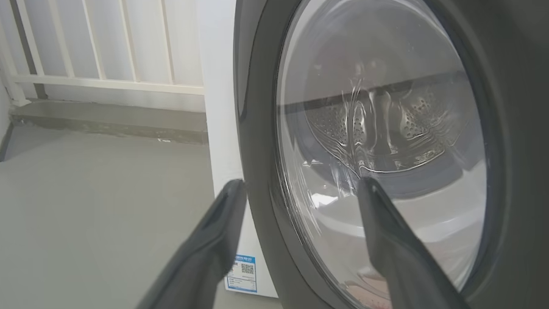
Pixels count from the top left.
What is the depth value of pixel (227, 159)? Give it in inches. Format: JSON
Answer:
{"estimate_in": 19.8}
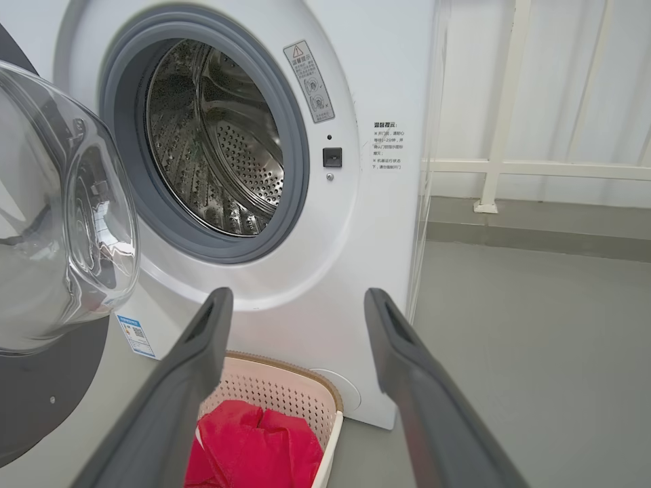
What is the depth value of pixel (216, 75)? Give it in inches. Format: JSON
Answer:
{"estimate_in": 24.7}
